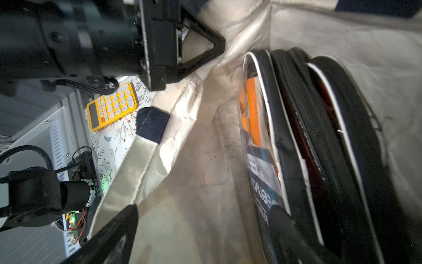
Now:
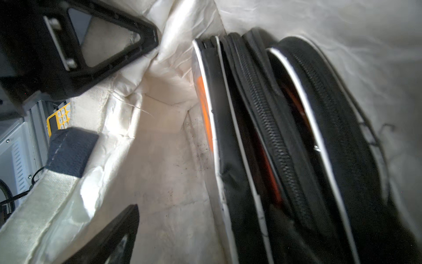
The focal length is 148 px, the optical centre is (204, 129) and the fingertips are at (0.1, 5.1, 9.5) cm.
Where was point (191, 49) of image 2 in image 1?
[243, 57]
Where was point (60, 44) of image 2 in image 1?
[178, 47]
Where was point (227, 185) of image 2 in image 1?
[280, 150]
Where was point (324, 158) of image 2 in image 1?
[346, 136]
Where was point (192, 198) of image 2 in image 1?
[220, 180]
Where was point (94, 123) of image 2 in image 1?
[168, 105]
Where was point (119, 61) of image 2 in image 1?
[200, 61]
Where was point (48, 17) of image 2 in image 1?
[177, 29]
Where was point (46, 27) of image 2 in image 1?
[175, 35]
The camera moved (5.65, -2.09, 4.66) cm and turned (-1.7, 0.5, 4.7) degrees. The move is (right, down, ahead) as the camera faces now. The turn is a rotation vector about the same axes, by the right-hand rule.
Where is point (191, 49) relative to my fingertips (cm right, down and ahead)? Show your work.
In image 1: (243, 57)
Lens distortion: small
Without the rotation = (243, 57) rotated by (1.7, -0.5, -4.7) degrees = (236, 49)
Parallax in x = 236 - 191 = 45 px
Pixels from centre = 236 - 204 = 32 px
Depth = (focal length · move right - pixels from centre · move ahead) / parallax = (148 · 5.65 - 32 · 4.66) / 45 = (836.2 - 149.12) / 45 = 687.08 / 45 = 15.3 cm
Right of the camera ≈ -1.4 cm
Down from the camera ≈ -7.7 cm
From the fingertips = (right, down, depth) - fingertips = (-1.4, -7.7, 15.3) - (0.1, 5.1, 9.5) = (-1.5, -12.8, 5.8) cm
Would closing now pinch that exact spot? no
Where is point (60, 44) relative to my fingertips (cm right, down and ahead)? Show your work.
In image 1: (178, 47)
Lens distortion: small
Without the rotation = (178, 47) rotated by (1.7, -0.5, -4.7) degrees = (169, 44)
Parallax in x = 169 - 60 = 109 px
Pixels from centre = 169 - 204 = -35 px
Depth = (focal length · move right - pixels from centre · move ahead) / parallax = (148 · 5.65 - (-35) · 4.66) / 109 = (836.2 - (-163.1)) / 109 = 999.3 / 109 = 9.2 cm
Right of the camera ≈ -9.0 cm
Down from the camera ≈ -4.9 cm
From the fingertips = (right, down, depth) - fingertips = (-9.0, -4.9, 9.2) - (0.1, 5.1, 9.5) = (-9.1, -10.0, -0.3) cm
Would closing now pinch that exact spot? no
